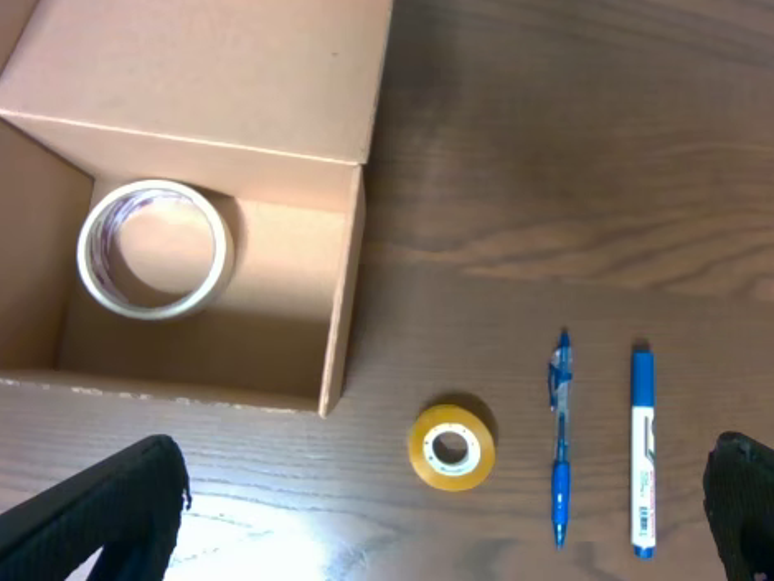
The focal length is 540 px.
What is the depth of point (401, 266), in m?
0.380
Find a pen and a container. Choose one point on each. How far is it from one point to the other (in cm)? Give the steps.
Pen: at (560, 441), depth ≈ 37.2 cm
Container: at (17, 344), depth ≈ 31.3 cm
Offset in the image plane ≈ 34.1 cm
Depth offset = 37.2 - 31.3 = 5.9 cm
Distance = √(offset in the image plane² + depth offset²) = √(34.1² + 5.9²) = 34.6 cm
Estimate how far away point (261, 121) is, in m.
0.288
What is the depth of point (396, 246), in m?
0.382
